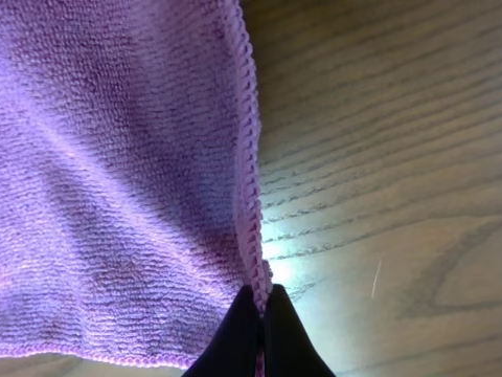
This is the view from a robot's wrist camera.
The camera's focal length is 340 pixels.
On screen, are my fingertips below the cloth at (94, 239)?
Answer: yes
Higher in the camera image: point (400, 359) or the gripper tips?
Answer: the gripper tips
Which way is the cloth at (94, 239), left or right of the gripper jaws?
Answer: left
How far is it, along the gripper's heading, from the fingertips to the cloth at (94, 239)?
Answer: 3.4cm
